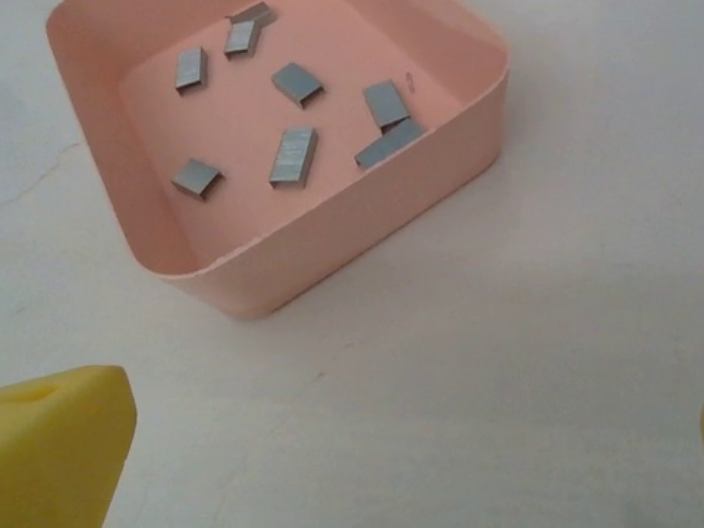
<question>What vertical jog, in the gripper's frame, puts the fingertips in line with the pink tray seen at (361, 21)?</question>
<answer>22 millimetres up</answer>
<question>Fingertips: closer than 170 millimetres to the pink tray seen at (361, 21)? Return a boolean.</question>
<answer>false</answer>
